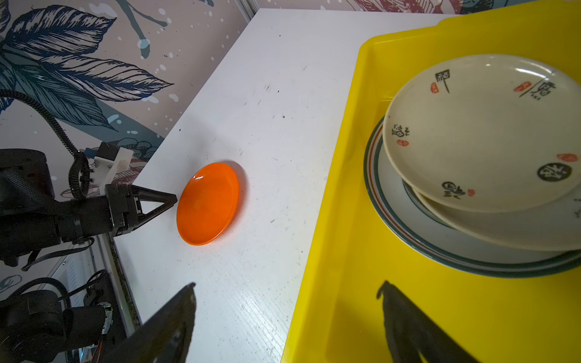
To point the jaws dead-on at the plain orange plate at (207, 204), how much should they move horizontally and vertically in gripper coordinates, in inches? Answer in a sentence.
Move 6.3 inches left and 5.5 inches down.
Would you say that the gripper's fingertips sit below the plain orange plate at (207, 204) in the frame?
Yes.
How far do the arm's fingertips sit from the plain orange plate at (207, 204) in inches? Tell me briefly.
Around 13.8 inches, I'd say.
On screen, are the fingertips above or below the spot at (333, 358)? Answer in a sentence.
In the image, the fingertips are above the spot at (333, 358).
